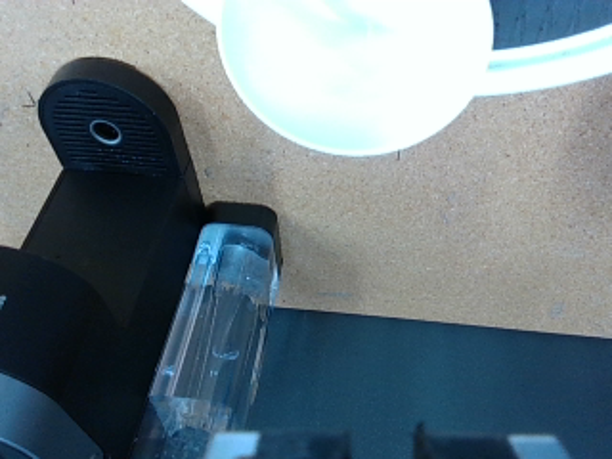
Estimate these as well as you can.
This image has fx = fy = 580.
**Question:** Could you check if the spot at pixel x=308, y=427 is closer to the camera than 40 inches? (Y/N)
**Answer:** Y

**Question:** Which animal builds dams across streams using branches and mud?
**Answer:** The beaver

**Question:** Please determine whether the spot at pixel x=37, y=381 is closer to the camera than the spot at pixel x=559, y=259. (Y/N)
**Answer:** Y

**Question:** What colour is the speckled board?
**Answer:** Light brown

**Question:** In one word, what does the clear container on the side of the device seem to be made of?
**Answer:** Plastic

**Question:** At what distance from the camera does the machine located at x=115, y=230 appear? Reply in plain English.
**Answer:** The depth is 20.3 inches.

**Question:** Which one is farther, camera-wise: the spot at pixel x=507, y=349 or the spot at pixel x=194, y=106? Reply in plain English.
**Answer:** I'd go with the spot at pixel x=507, y=349.

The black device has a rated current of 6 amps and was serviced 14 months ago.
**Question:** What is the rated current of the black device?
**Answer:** The black device has a rated current of 6 amps.

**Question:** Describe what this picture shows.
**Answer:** A view from above of a black device with a clear container attached, near a bright white round object on a speckled board, with a dark surface below.

